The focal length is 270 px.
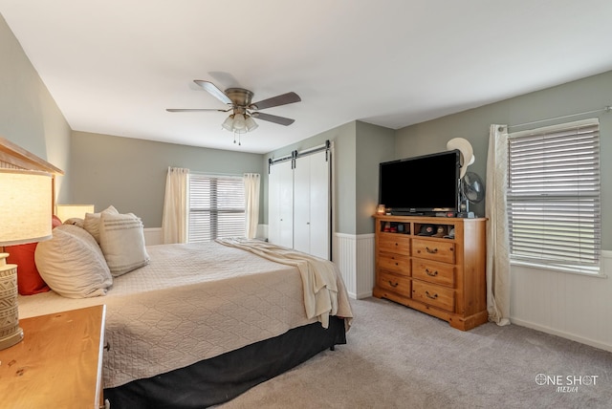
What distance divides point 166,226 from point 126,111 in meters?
2.06

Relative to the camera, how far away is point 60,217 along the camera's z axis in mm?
2859

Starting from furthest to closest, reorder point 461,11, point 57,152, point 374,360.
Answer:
point 57,152
point 374,360
point 461,11

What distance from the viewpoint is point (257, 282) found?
1917 mm

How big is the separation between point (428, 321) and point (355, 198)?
65.0 inches

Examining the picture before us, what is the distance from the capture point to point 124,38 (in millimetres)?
1873

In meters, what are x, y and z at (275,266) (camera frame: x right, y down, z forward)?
(-0.24, 0.49, 2.18)

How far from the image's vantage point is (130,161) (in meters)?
4.46

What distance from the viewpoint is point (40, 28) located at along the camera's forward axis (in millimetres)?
1765

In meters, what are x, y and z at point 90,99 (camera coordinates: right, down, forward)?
(-2.30, -1.12, 2.93)

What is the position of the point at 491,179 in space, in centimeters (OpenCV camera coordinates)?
(198, -27, 292)

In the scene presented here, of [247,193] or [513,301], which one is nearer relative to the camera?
[513,301]

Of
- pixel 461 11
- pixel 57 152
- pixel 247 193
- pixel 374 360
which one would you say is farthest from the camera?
pixel 247 193

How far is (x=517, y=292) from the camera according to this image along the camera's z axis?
113 inches

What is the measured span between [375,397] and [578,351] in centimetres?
192

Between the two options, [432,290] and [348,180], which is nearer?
[432,290]

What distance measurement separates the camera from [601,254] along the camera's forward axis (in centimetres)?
237

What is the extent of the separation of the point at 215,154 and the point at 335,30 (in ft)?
13.0

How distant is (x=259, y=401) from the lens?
1.74 meters

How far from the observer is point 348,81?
253cm

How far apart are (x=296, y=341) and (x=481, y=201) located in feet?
8.27

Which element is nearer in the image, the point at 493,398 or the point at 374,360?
the point at 493,398

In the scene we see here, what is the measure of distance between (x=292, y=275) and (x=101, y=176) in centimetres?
387
